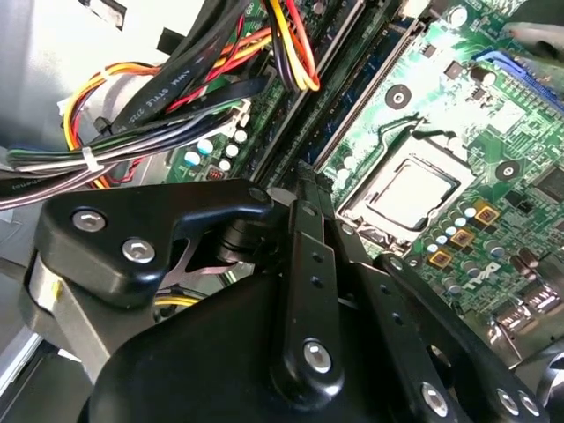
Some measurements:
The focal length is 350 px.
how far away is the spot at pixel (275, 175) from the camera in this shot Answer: 18.2 cm
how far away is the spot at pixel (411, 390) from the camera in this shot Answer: 6.4 cm
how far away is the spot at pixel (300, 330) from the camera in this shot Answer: 6.6 cm
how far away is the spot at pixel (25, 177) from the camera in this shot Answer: 11.2 cm
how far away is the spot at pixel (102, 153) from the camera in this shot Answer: 11.1 cm
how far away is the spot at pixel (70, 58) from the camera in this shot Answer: 17.6 cm
